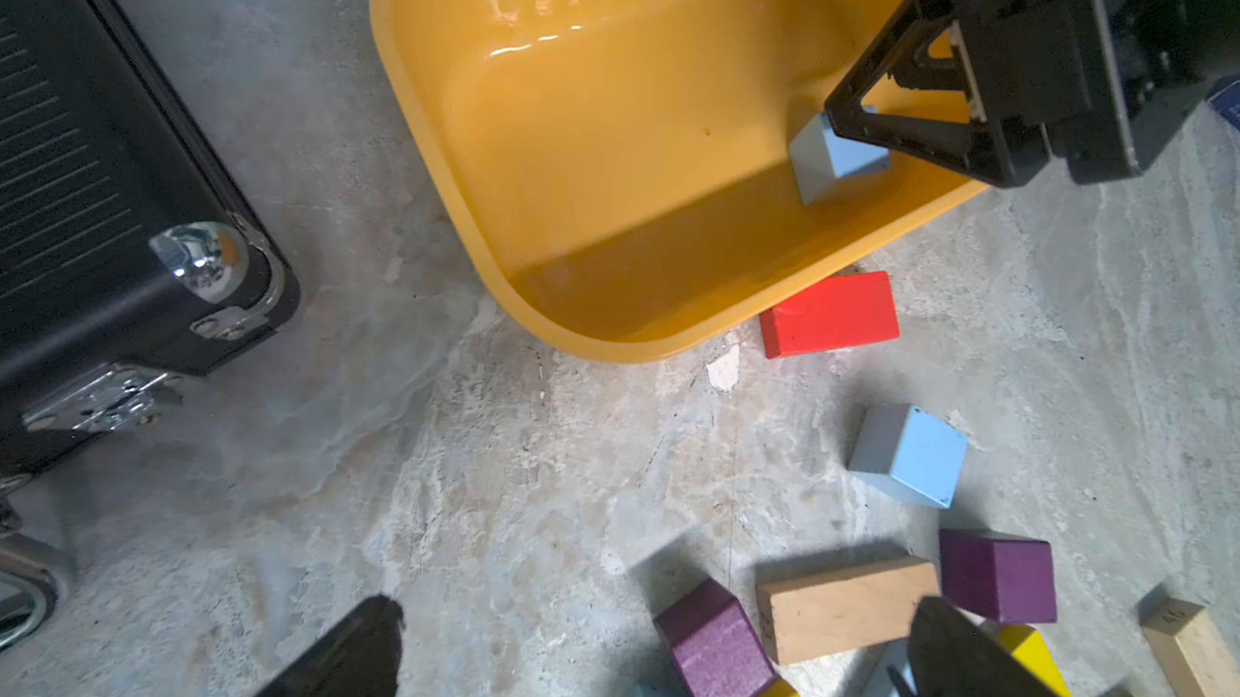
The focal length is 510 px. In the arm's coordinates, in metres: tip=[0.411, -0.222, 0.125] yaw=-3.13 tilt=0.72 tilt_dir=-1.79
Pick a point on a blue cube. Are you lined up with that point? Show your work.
Blue cube: at (909, 453)
Going straight down, the gripper lands at: (598, 527)
Gap right in the picture ≈ 0.122 m
Gap up in the picture ≈ 0.026 m
Picture right, in the arm's axes = (cos(yaw), sin(yaw)) = (cos(-3.13), sin(-3.13)) = (-1.000, -0.012)
Picture up, in the arm's axes = (-sin(yaw), cos(yaw)) = (0.012, -1.000)
Move = gap right × picture right + gap up × picture up = 0.122 × (-1.000, -0.012) + 0.026 × (0.012, -1.000) = (-0.122, -0.027) m
New position = tip + move = (0.411, -0.222) + (-0.122, -0.027) = (0.289, -0.249) m
Length of the move = √((-0.122)² + (-0.027)²) = 0.125 m
Lined up (within 0.02 m)? 0.125 ≥ 0.02, so no
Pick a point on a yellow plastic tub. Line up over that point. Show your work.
Yellow plastic tub: at (624, 14)
Going straight down, the gripper lands at: (598, 527)
Gap right in the picture ≈ 0.008 m
Gap up in the picture ≈ 0.218 m
Picture right, in the arm's axes = (cos(yaw), sin(yaw)) = (cos(-3.13), sin(-3.13)) = (-1.000, -0.012)
Picture up, in the arm's axes = (-sin(yaw), cos(yaw)) = (0.012, -1.000)
Move = gap right × picture right + gap up × picture up = 0.008 × (-1.000, -0.012) + 0.218 × (0.012, -1.000) = (-0.005, -0.218) m
New position = tip + move = (0.411, -0.222) + (-0.005, -0.218) = (0.406, -0.440) m
Length of the move = √((-0.005)² + (-0.218)²) = 0.218 m
Lined up before moving (within 0.02 m)? 0.218 ≥ 0.02, so no
